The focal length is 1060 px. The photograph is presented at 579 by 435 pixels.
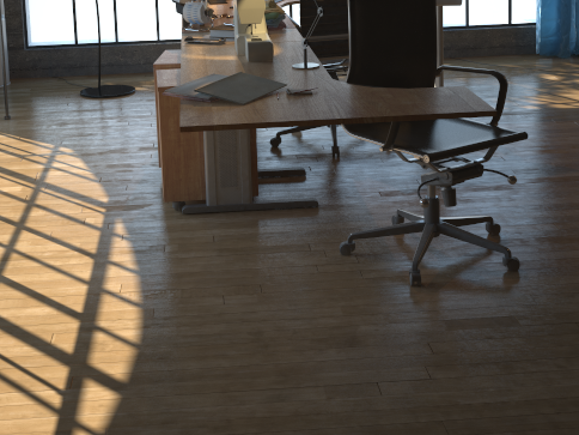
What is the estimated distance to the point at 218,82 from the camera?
358 cm

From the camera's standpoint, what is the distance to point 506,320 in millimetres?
3597

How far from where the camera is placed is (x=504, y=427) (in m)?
2.97

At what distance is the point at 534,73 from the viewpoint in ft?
24.3

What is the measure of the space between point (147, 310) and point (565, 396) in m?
1.41

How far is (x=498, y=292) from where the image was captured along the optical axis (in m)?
3.81

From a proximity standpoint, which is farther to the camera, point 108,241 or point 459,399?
point 108,241

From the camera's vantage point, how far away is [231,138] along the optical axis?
4609mm

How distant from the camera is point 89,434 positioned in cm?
297

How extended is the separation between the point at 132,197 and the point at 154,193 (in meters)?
0.11

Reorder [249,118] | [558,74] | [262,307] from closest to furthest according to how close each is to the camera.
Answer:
[249,118], [262,307], [558,74]

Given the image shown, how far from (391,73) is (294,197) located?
97 centimetres

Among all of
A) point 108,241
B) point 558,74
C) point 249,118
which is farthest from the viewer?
point 558,74

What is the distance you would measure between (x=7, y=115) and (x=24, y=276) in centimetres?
271

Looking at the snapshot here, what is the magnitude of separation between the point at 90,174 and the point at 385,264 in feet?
6.19

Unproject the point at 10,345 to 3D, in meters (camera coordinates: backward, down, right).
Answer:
(-3.50, 0.41, -0.90)

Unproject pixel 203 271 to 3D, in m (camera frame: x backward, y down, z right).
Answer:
(-4.06, 0.20, -0.32)

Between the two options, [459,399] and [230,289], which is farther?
[230,289]

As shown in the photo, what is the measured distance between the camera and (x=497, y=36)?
8.06 meters

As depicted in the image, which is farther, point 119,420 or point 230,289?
point 230,289

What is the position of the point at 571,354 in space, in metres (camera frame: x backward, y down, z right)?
(-3.36, 0.40, 0.85)

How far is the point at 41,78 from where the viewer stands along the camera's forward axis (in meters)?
7.78

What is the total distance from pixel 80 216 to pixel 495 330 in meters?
2.01
